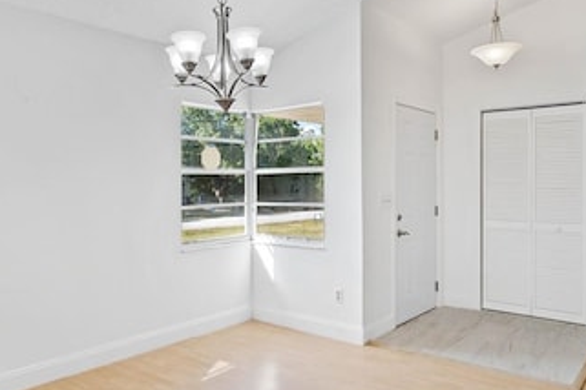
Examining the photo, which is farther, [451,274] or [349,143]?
[451,274]

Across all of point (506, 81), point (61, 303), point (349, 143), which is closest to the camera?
point (61, 303)

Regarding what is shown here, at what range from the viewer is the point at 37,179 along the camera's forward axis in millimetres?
3635

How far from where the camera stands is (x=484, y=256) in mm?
5571

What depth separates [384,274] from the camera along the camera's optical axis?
4.83 m

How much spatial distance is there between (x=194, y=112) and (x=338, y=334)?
236 centimetres

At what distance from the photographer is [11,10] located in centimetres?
347

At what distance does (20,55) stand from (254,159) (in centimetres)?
237

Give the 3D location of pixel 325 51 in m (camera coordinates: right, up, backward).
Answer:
(0.28, 1.27, -4.66)

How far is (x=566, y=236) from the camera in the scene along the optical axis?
511 cm

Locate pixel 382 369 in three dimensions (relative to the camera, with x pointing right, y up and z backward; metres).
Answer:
(0.66, -1.29, -3.99)

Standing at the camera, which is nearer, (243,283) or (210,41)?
(210,41)

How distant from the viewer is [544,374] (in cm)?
384

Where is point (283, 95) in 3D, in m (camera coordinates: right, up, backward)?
(-0.09, 0.95, -5.01)

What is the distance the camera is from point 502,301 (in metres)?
5.47

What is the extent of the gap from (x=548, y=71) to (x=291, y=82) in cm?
247

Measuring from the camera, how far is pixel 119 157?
4142 mm

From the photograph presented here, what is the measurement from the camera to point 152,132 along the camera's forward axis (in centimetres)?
438

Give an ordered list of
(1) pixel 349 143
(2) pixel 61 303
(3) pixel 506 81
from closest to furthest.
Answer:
(2) pixel 61 303
(1) pixel 349 143
(3) pixel 506 81

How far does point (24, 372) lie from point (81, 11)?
2548 millimetres

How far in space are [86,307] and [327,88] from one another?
2675 millimetres

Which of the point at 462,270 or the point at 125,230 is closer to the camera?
the point at 125,230

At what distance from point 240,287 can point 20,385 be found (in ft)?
7.07
